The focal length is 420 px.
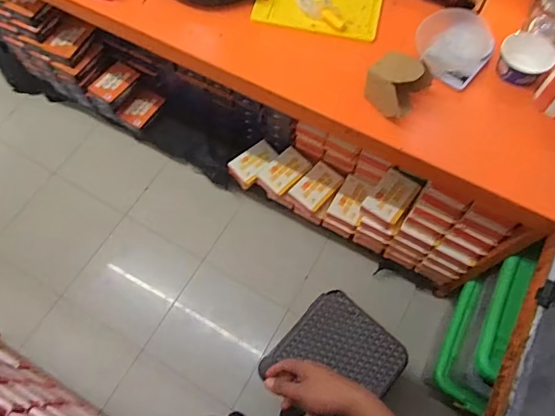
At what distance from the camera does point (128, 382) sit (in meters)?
1.551

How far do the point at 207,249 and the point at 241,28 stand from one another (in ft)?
2.976

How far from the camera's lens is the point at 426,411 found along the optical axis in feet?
4.814

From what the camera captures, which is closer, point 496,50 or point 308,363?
point 308,363

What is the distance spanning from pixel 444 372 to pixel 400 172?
2.099ft

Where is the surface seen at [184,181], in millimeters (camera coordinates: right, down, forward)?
(-397, -113, 1807)

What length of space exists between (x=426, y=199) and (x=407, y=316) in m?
0.575

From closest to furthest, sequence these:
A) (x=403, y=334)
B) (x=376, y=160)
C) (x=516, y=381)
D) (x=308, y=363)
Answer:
(x=308, y=363)
(x=516, y=381)
(x=376, y=160)
(x=403, y=334)

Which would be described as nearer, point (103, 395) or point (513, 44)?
point (513, 44)

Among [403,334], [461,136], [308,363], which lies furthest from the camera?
[403,334]

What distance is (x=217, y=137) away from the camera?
5.536 ft

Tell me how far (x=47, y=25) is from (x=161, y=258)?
3.148 feet

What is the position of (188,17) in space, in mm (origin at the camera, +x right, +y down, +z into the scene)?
(-252, -543, 1196)

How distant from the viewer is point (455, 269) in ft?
4.419

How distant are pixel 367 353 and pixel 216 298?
0.810m

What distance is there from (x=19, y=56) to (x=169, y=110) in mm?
611

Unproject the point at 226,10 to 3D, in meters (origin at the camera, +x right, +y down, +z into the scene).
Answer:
(-0.144, -0.561, 1.189)

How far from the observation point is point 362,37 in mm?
1141

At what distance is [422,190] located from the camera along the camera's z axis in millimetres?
1298

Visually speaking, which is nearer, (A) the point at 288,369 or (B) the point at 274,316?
(A) the point at 288,369

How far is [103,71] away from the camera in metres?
1.704

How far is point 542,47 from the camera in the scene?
1.007 metres

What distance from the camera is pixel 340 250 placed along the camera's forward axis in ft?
5.676
